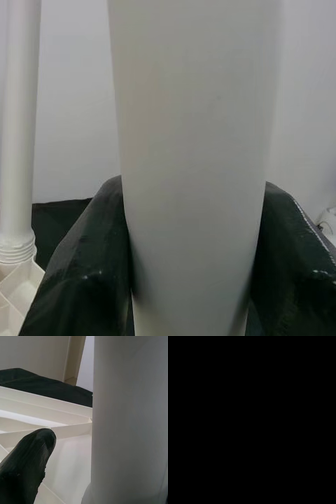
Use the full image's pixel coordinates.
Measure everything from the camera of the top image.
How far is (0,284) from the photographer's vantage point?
1.102 feet

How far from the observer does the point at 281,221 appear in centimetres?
6.4

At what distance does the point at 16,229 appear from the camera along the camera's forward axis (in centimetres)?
36.3

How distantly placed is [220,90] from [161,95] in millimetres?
11

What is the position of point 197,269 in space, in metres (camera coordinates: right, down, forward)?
(0.006, 0.022, 0.063)

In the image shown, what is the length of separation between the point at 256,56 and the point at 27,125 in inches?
13.00

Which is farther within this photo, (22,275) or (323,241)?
(22,275)

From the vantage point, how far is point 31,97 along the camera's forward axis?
32.1 centimetres

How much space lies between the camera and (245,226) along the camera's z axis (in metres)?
0.06

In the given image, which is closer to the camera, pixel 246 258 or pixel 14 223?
pixel 246 258

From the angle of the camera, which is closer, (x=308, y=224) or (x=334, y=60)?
(x=308, y=224)

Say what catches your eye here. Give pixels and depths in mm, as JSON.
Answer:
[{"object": "white table leg", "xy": [191, 176], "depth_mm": 56}]

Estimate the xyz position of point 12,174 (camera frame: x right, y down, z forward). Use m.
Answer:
(-0.189, 0.008, 0.339)

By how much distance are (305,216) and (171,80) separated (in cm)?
4.3

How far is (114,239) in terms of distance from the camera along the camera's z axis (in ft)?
0.19

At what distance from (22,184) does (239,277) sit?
0.35 metres

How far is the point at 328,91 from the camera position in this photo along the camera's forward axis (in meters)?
0.83

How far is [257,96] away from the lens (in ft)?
0.18
